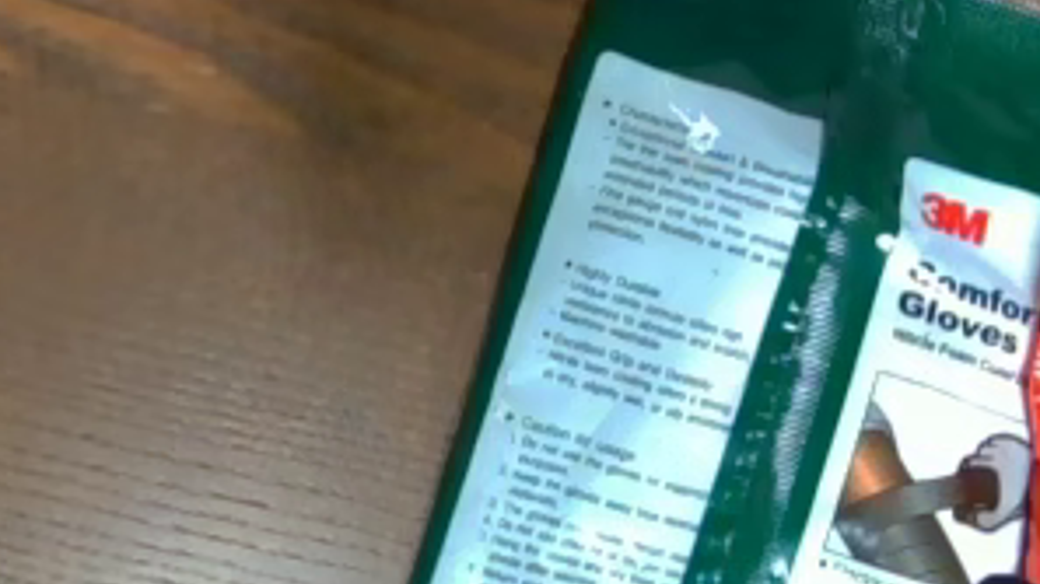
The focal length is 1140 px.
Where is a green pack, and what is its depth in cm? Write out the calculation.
Pixel: (856, 145)
Endpoints: (483, 354), (1019, 529)
Size in pixels = √((1019 − 483)² + (529 − 354)²) = 564 px
Real size ≈ 11.6 cm
Depth = focal length × real size / size in pixels = 1140 × 11.6 / 564 = 23.4 cm
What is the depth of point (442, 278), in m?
0.248
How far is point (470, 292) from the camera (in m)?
0.248
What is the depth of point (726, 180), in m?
0.242
